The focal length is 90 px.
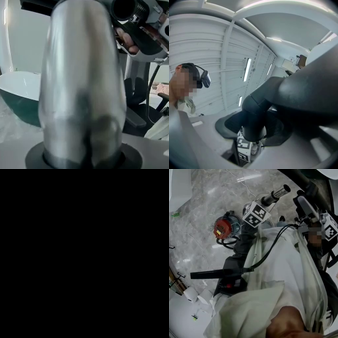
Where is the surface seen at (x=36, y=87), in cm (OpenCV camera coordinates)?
(-71.2, 5.2, 123.4)

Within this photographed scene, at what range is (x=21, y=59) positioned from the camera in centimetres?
178.0

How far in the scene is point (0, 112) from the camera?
1.314m

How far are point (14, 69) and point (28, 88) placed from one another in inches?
53.96

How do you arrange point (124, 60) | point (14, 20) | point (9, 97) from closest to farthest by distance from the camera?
point (124, 60) < point (9, 97) < point (14, 20)

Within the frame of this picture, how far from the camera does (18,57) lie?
178.4cm

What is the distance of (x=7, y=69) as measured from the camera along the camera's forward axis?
187.6 centimetres

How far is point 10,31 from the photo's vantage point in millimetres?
1573

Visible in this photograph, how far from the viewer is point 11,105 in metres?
1.005

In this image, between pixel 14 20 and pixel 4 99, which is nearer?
pixel 4 99

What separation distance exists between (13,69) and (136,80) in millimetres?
2666

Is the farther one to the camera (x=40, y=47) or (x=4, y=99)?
(x=40, y=47)

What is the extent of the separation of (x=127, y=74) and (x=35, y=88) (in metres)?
1.186

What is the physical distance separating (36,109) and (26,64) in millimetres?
1384

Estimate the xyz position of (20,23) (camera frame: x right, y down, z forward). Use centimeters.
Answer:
(-137.7, -131.5, 144.9)

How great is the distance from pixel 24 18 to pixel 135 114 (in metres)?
2.346

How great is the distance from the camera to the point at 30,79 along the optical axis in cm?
142.8

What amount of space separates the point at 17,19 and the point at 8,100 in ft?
5.842

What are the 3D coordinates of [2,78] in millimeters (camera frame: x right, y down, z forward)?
(-1342, -96, 1152)

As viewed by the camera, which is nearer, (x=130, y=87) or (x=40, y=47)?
(x=130, y=87)

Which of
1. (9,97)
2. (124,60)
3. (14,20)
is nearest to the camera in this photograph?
(124,60)

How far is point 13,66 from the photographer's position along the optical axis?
1938 millimetres

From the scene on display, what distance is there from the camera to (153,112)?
0.793m
